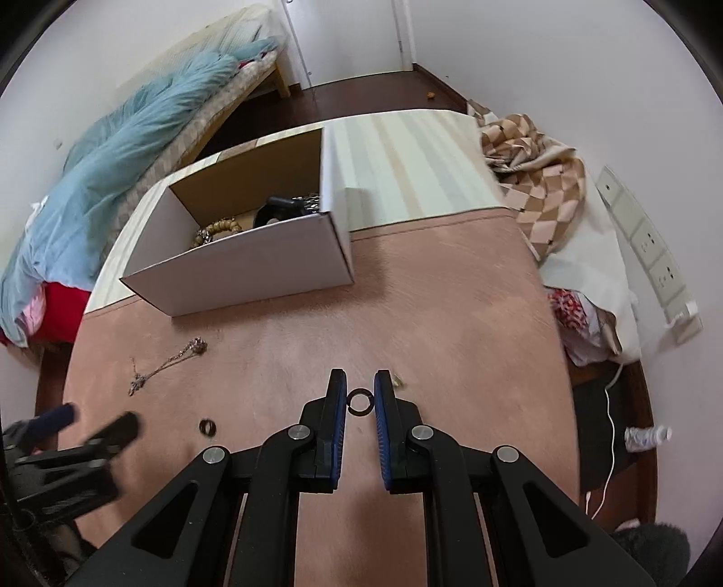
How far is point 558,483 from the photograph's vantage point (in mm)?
111

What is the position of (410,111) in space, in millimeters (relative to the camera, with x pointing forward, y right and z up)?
(334, 76, 290)

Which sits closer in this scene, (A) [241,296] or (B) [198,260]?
(B) [198,260]

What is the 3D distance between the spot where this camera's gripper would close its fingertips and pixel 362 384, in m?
0.039

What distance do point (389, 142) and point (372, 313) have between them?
0.228 m

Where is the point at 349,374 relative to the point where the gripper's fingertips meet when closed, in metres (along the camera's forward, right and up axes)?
(0.042, -0.007, -0.006)

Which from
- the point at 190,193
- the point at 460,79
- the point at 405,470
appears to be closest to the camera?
the point at 405,470

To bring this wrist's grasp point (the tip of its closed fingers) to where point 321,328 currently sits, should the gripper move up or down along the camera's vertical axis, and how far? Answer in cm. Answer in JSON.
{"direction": "up", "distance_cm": 2.1}

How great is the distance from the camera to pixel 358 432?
6.02 inches

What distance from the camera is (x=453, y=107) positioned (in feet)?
3.976

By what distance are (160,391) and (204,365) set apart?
57mm

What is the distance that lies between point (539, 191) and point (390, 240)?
566mm

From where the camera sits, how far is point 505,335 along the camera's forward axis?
6.45 inches

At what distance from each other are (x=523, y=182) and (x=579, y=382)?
518mm

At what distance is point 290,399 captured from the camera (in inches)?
6.67

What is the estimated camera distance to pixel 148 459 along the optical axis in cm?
15.9

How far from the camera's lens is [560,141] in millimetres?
555

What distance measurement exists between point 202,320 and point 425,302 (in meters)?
0.183

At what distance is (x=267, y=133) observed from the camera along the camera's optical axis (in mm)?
1389

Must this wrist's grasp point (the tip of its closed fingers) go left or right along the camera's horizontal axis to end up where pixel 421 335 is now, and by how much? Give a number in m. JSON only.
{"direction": "right", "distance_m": 0.039}

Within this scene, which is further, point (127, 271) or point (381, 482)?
point (127, 271)

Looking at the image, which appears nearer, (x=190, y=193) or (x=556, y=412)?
(x=556, y=412)

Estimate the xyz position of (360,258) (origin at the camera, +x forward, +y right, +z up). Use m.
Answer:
(0.212, 0.001, 0.037)

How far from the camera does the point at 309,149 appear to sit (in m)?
0.216

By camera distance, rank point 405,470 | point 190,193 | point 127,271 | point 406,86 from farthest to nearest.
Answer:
point 406,86
point 190,193
point 127,271
point 405,470

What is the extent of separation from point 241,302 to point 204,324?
0.041 m

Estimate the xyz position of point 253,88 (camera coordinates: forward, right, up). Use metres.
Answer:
(1.084, -0.576, 1.189)
